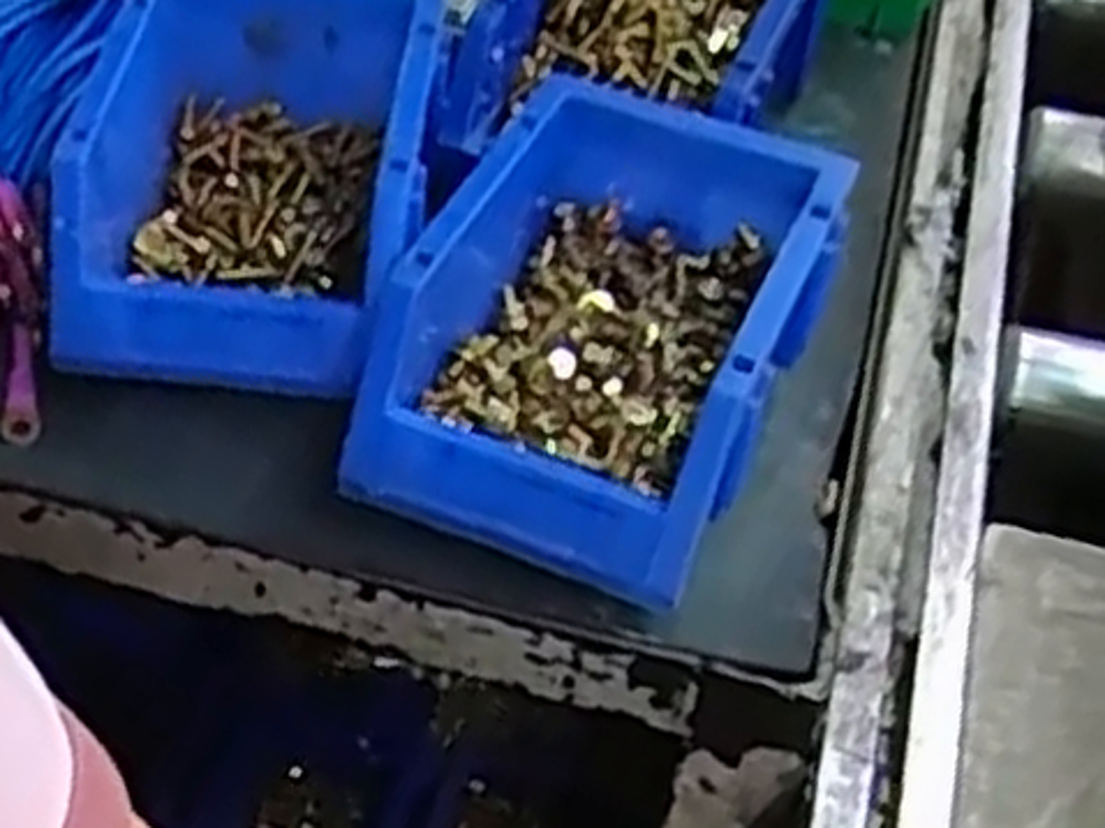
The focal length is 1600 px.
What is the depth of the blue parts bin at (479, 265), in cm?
48.9
